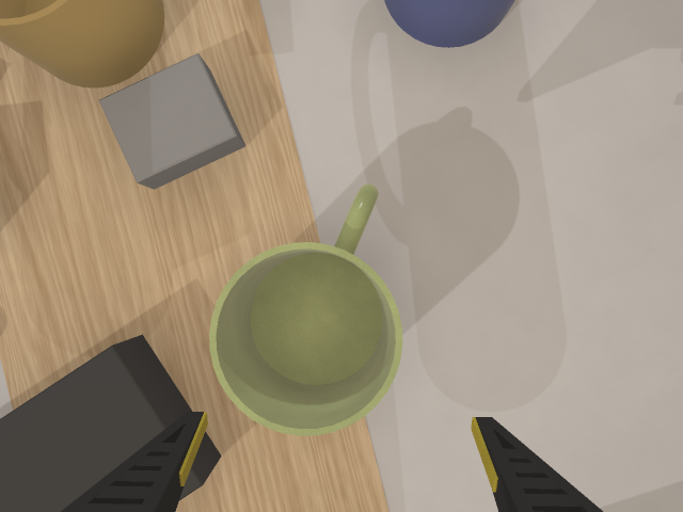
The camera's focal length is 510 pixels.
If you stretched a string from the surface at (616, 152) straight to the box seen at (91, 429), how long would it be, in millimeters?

Somewhere around 334 millimeters.

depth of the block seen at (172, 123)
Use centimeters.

About 28.0 centimeters from the camera.

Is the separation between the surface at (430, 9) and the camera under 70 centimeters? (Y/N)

Y.

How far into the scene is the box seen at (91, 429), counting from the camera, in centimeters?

That's 26.5 centimeters.

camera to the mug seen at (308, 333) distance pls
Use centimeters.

30.2 centimeters or so.

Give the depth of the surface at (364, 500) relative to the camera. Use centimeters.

It's about 30.4 centimeters away.

